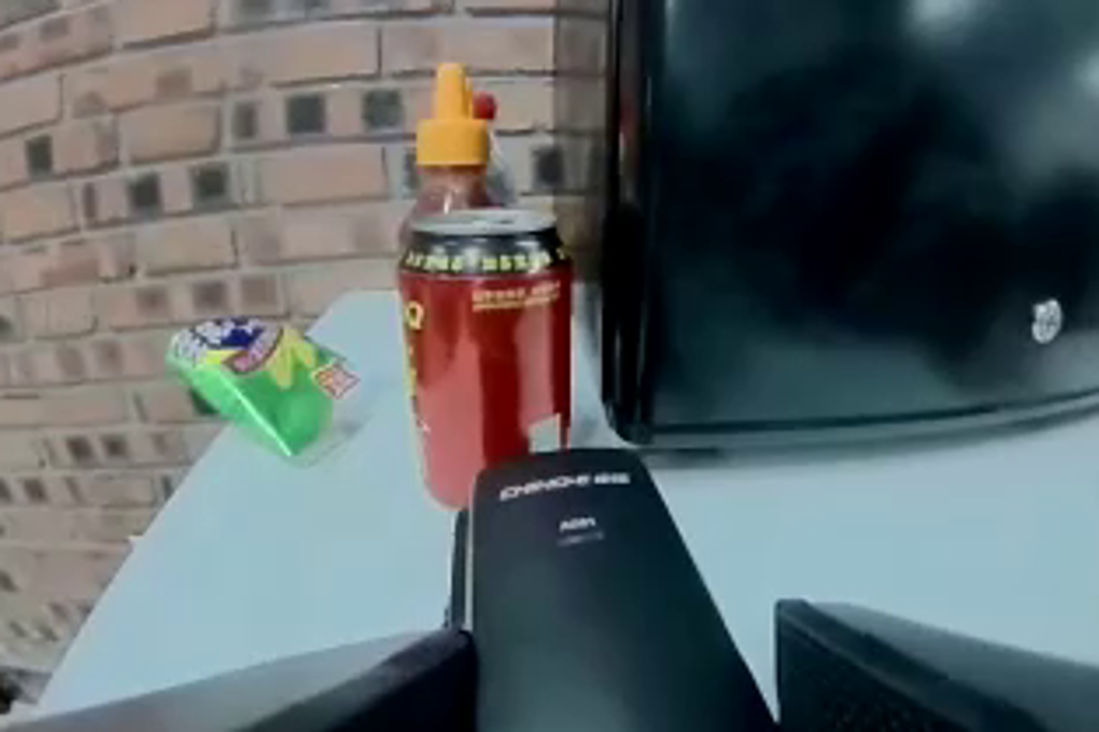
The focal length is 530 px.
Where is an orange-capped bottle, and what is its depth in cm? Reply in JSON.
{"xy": [453, 127], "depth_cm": 22.1}
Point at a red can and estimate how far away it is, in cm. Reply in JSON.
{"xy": [481, 358], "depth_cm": 18.7}
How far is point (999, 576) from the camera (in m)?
0.172
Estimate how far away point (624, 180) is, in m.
0.191
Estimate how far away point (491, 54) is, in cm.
47.6
